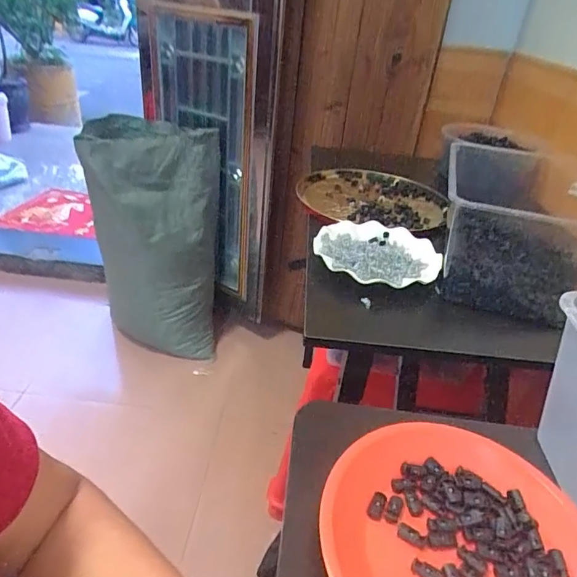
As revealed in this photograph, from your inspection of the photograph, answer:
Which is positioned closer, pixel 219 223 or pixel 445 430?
pixel 445 430

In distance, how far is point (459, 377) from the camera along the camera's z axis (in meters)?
0.65

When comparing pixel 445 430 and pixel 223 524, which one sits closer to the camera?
pixel 445 430

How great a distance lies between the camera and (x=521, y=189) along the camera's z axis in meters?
1.04

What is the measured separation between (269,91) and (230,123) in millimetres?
205

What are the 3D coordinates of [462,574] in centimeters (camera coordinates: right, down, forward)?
(12.0, 19.7, 31.6)

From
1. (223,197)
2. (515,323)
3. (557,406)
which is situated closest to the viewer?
(557,406)

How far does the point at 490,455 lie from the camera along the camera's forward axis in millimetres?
383

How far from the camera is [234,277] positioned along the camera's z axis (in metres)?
1.70

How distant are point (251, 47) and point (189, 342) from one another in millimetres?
917

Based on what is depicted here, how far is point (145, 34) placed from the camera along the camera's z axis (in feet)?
4.65

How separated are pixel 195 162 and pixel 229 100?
0.25 m

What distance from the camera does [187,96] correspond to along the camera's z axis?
1366 millimetres

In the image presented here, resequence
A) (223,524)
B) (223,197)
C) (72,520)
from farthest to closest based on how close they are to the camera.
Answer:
(223,197)
(223,524)
(72,520)

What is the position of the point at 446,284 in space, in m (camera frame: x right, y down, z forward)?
(0.214, -0.005, 0.619)

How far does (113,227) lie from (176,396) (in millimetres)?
557

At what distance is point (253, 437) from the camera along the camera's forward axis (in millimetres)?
1316

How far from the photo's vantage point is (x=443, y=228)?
0.82 m

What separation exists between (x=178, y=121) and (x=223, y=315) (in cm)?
70.9

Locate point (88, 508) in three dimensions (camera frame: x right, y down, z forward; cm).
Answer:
(-14.8, 16.3, 33.9)

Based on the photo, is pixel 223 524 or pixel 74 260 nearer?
pixel 223 524

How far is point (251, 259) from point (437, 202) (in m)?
0.88

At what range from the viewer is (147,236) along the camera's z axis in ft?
4.28
